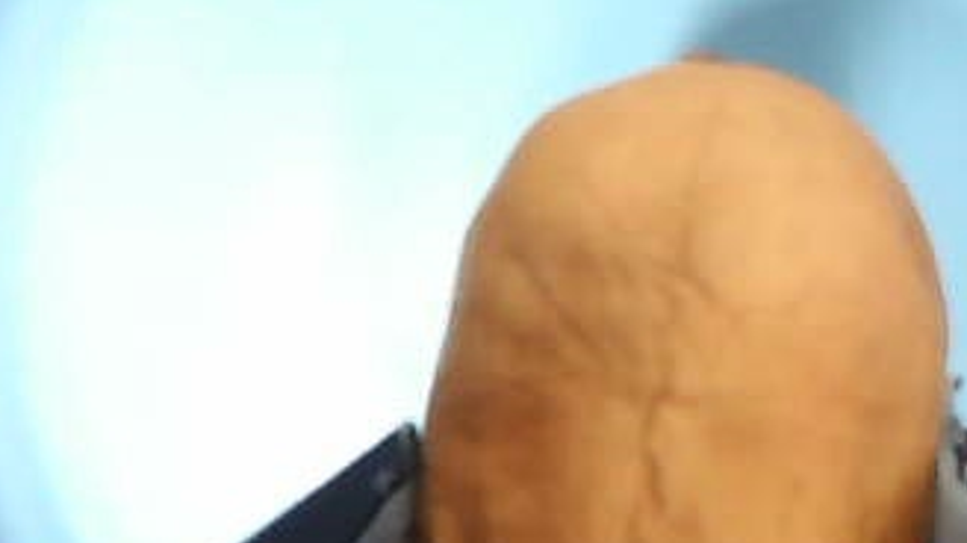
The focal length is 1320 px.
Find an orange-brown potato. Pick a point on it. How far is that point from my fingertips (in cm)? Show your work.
Where the fingertips would meet: pixel (673, 458), depth ≈ 13.4 cm
Orange-brown potato: pixel (688, 405), depth ≈ 10.7 cm
Ahead = object depth - fingertip depth = 10.7 - 13.4 = -2.7 cm
Right of the fingertips ≈ 0.1 cm
Down from the fingertips ≈ -1.0 cm
Straight-line distance = √(ahead² + right² + down²) = √((-2.7)² + 0.1² + (-1.0)²) = 2.9 cm
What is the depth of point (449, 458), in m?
0.12
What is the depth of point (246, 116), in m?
0.18
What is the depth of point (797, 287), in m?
0.11
